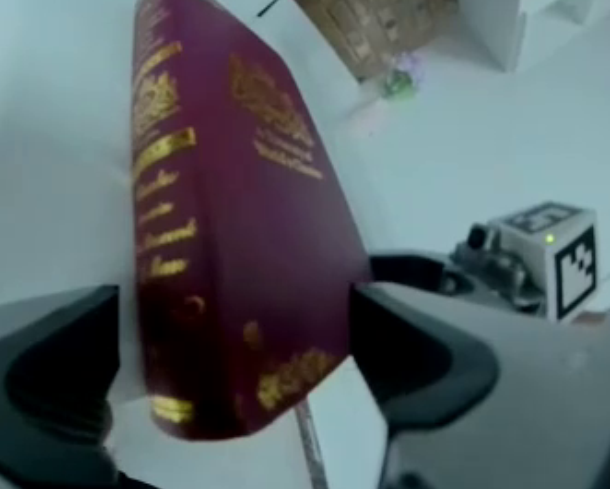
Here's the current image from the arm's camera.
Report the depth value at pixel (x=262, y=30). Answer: 0.444 meters
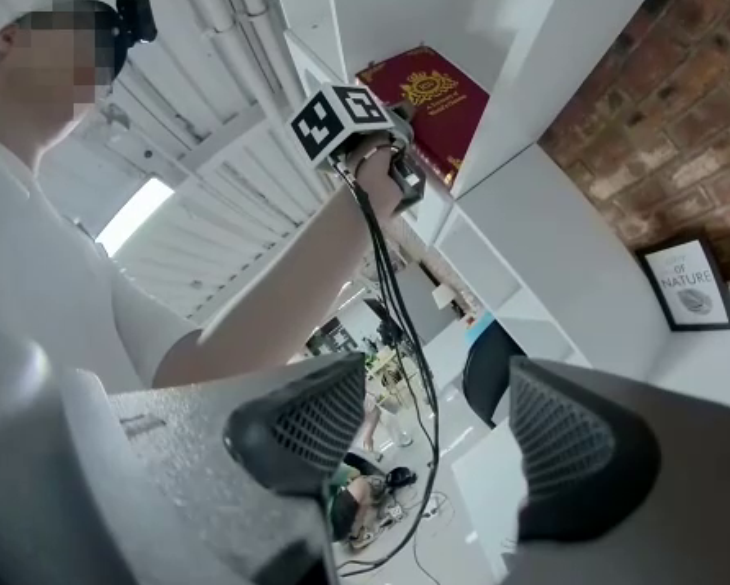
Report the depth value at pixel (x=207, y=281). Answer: 3.150 meters
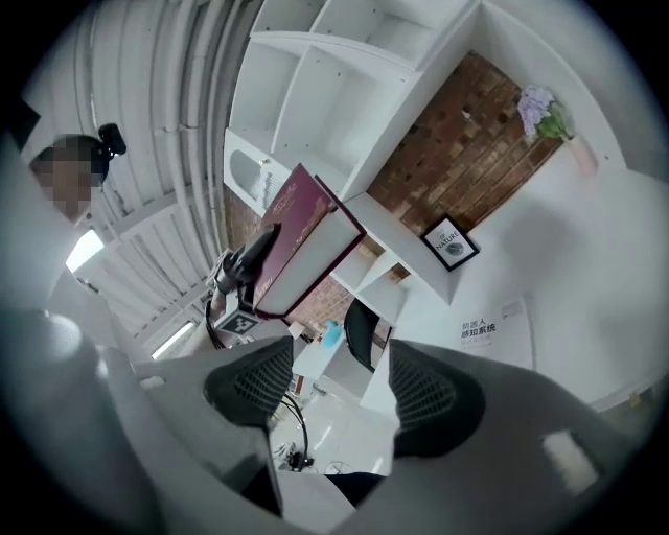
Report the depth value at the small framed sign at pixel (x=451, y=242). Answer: 0.549 meters
